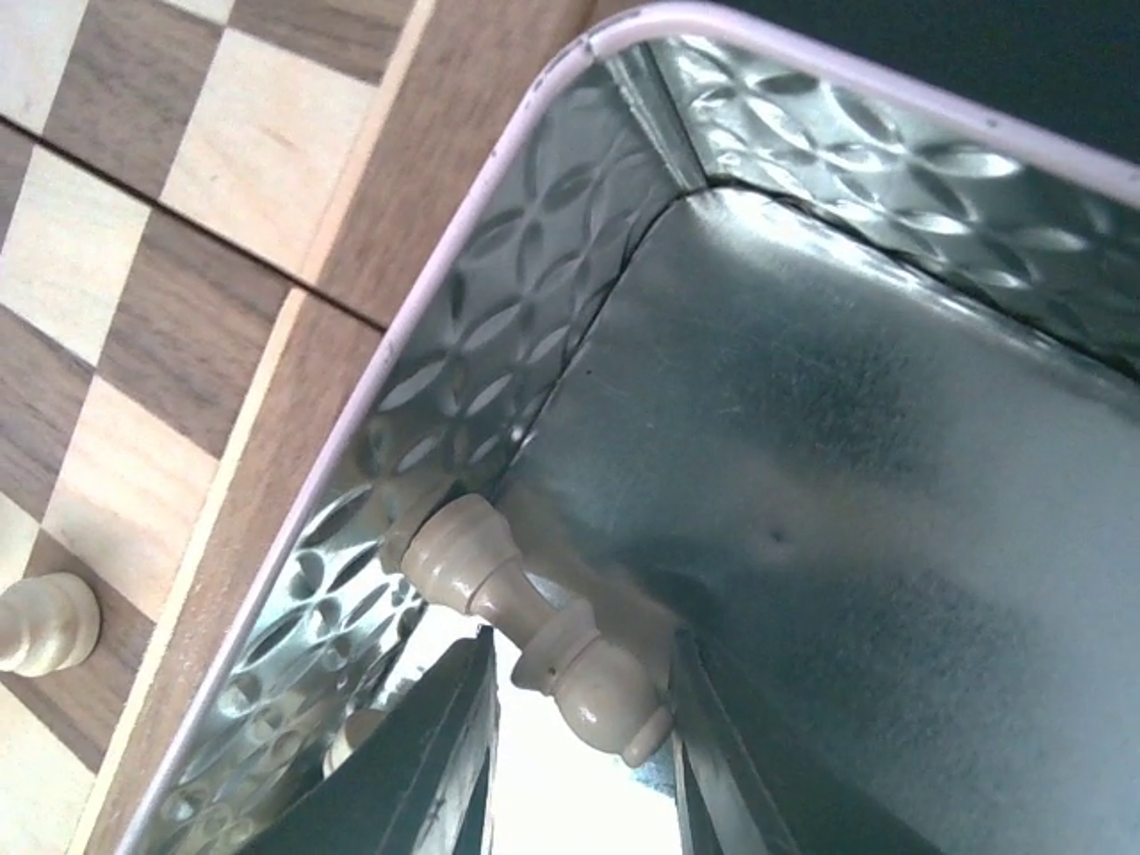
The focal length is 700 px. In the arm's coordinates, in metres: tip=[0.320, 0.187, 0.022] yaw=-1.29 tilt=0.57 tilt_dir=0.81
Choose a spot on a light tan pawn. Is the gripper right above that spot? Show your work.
Light tan pawn: at (48, 613)
Going straight down, the gripper lands at: (583, 672)
Offset right in the picture ~ -0.082 m
Offset up in the picture ~ 0.006 m
Picture right, in the arm's axes = (cos(yaw), sin(yaw)) = (cos(-1.29), sin(-1.29)) = (0.277, -0.961)
Picture up, in the arm's axes = (-sin(yaw), cos(yaw)) = (0.961, 0.277)
Move = offset right * picture right + offset up * picture up = -0.082 * (0.277, -0.961) + 0.006 * (0.961, 0.277) = (-0.017, 0.080) m
Target = tip + move = (0.320, 0.187) + (-0.017, 0.080) = (0.303, 0.267) m
Length of the move = sqrt((-0.017)**2 + 0.080**2) = 0.082 m
Lined up (within 0.02 m)? 0.082 >= 0.02, so no
